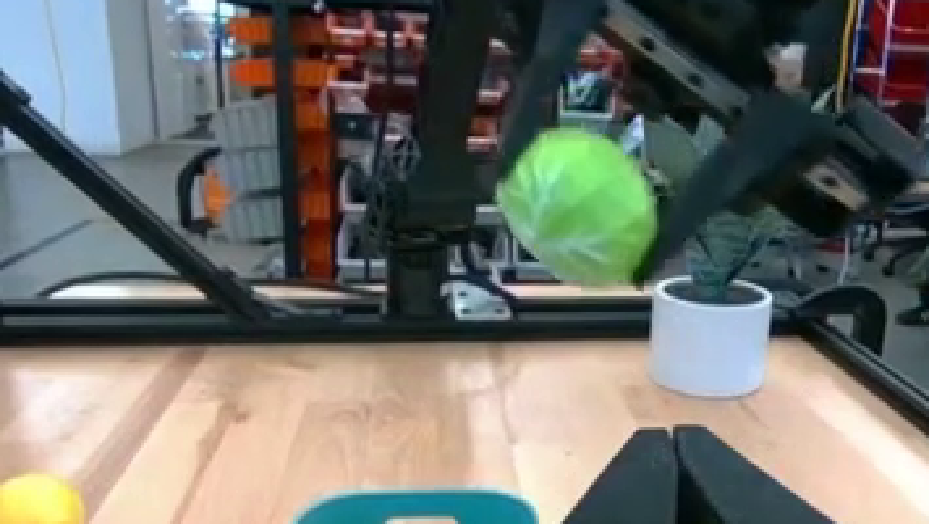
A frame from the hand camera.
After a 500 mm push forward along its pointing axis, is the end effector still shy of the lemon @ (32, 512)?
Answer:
no
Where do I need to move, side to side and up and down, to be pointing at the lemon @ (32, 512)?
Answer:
left 271 mm, down 170 mm
